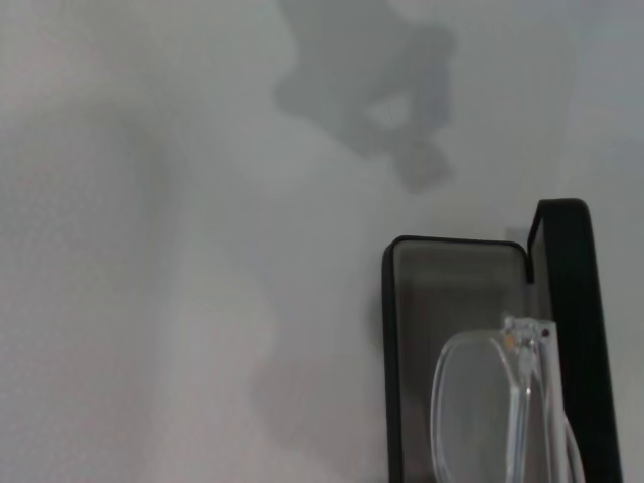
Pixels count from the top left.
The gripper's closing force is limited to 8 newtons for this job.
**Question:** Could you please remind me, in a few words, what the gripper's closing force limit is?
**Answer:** 8 newtons

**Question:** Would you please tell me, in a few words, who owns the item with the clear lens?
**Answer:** Sorry, I can't tell.

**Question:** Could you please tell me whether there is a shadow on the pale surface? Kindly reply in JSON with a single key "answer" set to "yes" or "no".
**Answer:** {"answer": "yes"}

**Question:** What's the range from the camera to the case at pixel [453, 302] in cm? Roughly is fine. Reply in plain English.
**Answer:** 27 centimeters.

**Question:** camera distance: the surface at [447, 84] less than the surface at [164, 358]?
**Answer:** No.

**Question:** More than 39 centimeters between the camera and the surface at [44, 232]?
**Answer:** No.

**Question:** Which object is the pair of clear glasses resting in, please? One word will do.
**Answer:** Case

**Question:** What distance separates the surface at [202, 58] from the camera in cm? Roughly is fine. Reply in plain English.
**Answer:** Depth: 28 centimeters.

